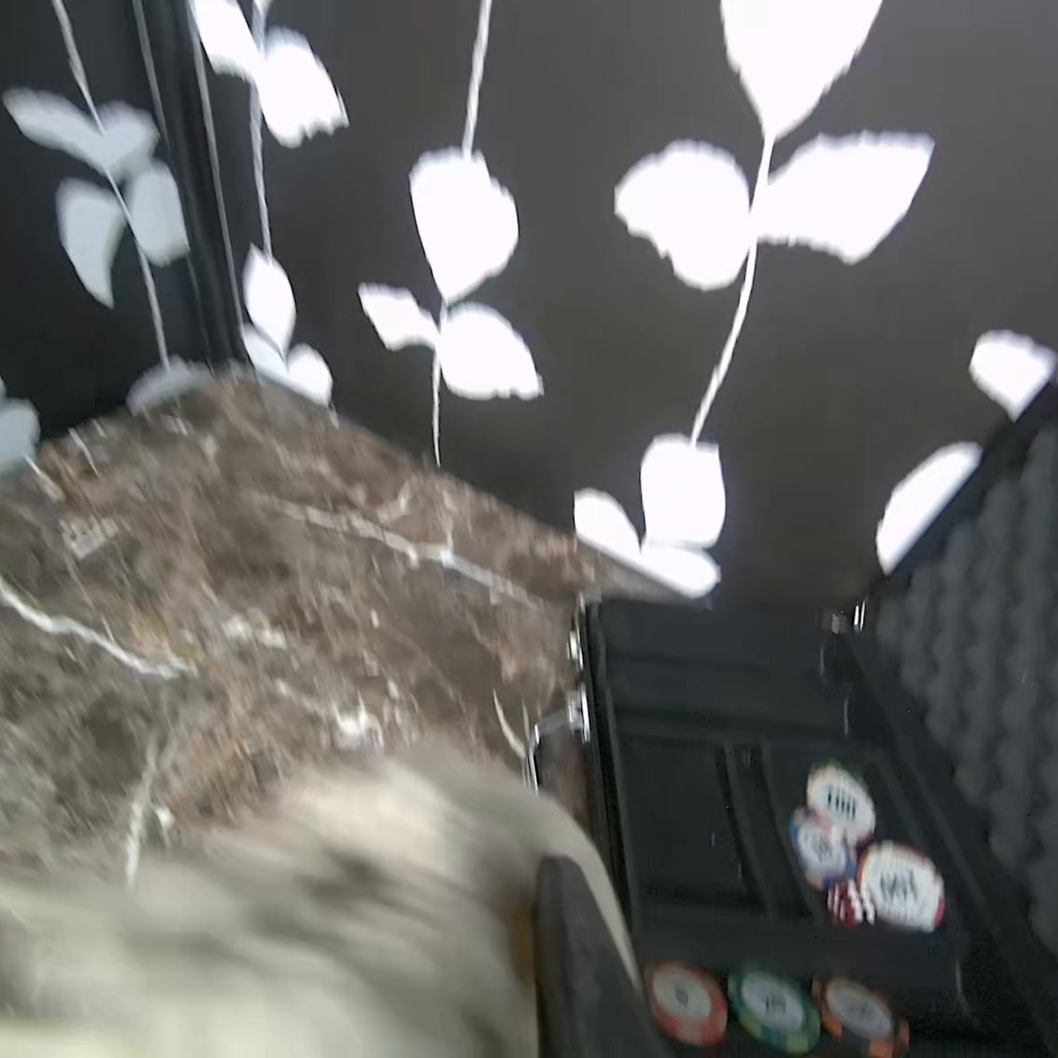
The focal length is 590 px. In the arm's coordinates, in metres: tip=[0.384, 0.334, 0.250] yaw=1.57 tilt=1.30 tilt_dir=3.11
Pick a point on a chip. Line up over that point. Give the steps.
Chip: at (686, 1001)
Spot straight below the gripper: below the picture
Gap right in the picture ≈ 0.117 m
Gap up in the picture ≈ 0.036 m
Picture right, in the arm's axes = (cos(yaw), sin(yaw)) = (cos(1.57), sin(1.57)) = (0.001, 1.000)
Picture up, in the arm's axes = (-sin(yaw), cos(yaw)) = (-1.000, 0.001)
Move = gap right * picture right + gap up * picture up = 0.117 * (0.001, 1.000) + 0.036 * (-1.000, 0.001) = (-0.036, 0.117) m
New position = tip + move = (0.384, 0.334) + (-0.036, 0.117) = (0.348, 0.451) m
Distance to move = sqrt((-0.036)^2 + 0.117^2) = 0.122 m
Lined up before the move (within 0.02 m)? 0.122 >= 0.02, so no
